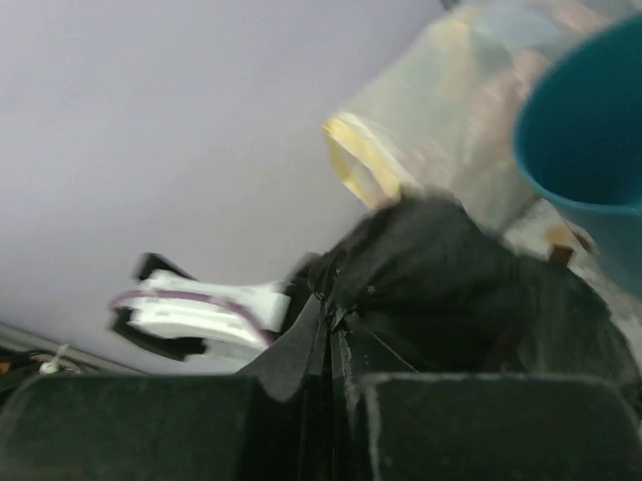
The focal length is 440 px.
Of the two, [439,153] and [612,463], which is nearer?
[612,463]

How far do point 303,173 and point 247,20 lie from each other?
30.1 centimetres

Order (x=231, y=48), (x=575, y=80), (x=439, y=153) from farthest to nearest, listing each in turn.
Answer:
(x=231, y=48)
(x=439, y=153)
(x=575, y=80)

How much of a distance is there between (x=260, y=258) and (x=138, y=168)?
0.303m

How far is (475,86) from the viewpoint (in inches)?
23.83

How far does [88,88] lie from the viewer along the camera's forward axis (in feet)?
2.225

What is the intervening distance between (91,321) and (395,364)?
0.859 meters

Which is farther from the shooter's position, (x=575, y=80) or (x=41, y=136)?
(x=41, y=136)

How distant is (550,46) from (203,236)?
65.9 centimetres

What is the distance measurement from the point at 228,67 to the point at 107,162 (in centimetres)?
26.1

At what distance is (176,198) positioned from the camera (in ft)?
2.634

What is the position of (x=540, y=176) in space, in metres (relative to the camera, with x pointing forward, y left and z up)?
(0.456, -0.235, 0.068)

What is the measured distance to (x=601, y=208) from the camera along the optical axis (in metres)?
0.356

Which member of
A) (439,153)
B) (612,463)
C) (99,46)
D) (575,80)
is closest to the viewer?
(612,463)

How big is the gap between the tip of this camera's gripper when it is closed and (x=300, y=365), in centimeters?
6.9

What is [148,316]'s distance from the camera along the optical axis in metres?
0.437

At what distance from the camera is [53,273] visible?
0.749 m

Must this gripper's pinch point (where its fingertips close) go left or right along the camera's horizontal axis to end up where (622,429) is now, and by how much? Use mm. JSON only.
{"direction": "right", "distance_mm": 18}

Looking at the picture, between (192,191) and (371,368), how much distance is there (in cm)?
78.2

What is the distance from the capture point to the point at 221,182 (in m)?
0.832

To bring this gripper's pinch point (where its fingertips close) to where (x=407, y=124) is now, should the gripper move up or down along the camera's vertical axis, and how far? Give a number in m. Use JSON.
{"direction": "up", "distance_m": 0.185}

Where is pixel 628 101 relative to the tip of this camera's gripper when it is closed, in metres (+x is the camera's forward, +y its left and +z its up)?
(0.340, -0.353, 0.181)

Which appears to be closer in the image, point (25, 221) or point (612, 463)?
point (612, 463)

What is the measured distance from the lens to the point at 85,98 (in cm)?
68.1

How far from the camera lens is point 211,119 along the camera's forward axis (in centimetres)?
78.3

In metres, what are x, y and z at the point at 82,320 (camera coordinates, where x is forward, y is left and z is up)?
(0.801, 0.436, -0.146)

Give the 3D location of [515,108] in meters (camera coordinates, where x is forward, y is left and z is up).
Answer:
(0.581, -0.264, 0.179)
